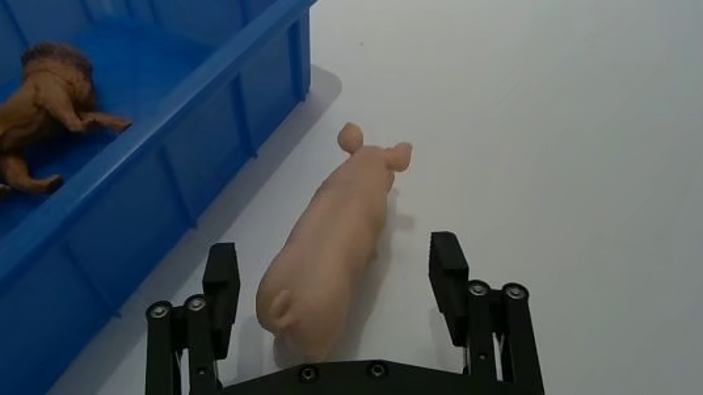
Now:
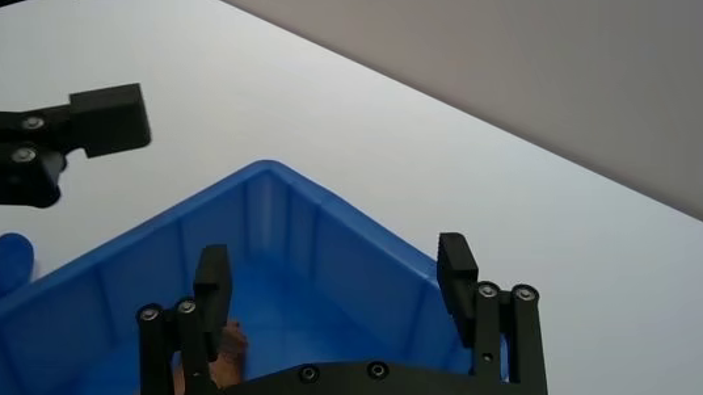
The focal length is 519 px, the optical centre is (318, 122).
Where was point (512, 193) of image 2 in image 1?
out of view
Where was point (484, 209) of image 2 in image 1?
out of view
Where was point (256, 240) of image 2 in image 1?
[94, 2]
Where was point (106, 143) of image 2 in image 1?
moved
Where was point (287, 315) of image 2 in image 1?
[137, 55]
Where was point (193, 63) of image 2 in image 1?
out of view
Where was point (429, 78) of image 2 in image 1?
out of view
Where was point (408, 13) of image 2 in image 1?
out of view
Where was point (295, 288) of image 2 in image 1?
[143, 35]
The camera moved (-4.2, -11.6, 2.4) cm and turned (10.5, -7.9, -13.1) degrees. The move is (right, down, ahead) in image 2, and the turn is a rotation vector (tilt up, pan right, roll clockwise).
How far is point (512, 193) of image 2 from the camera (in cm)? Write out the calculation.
Match in image 1: out of view, so can't triangulate
Depth ≈ 41.7 cm
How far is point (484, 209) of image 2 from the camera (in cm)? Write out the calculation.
Match in image 1: out of view, so can't triangulate
Depth ≈ 40.1 cm
